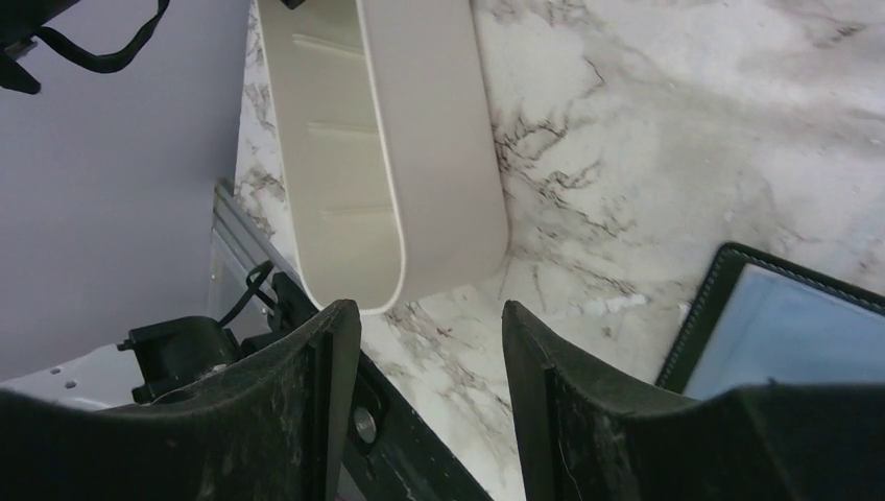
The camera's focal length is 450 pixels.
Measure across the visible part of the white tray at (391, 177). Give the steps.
Physical size ≈ 12.3 cm
Opposite edges: (283, 162), (489, 129)
Size in pixels = sqrt((489 - 283)^2 + (162 - 129)^2) = 209 px
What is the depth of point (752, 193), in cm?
16.8
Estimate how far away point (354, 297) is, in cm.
26.8
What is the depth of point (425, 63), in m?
0.22
